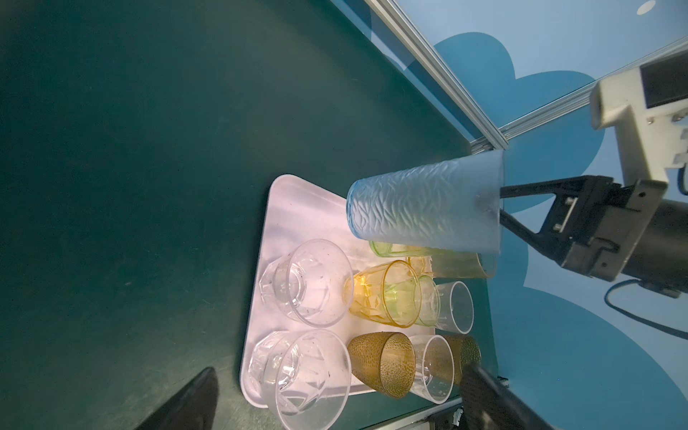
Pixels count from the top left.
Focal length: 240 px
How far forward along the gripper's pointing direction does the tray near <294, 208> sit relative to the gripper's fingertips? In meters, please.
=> 0.252 metres
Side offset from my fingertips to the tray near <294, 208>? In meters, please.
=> left 0.058 metres
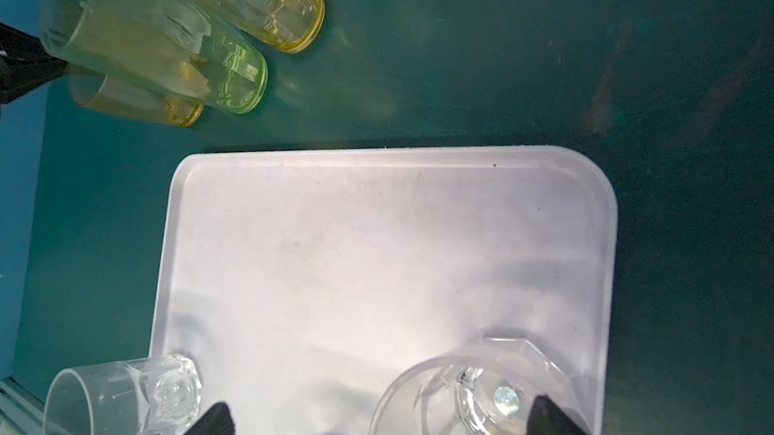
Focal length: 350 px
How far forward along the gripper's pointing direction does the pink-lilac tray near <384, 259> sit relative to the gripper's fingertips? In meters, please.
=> 0.143 metres
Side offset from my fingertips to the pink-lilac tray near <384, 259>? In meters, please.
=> right 0.011 metres
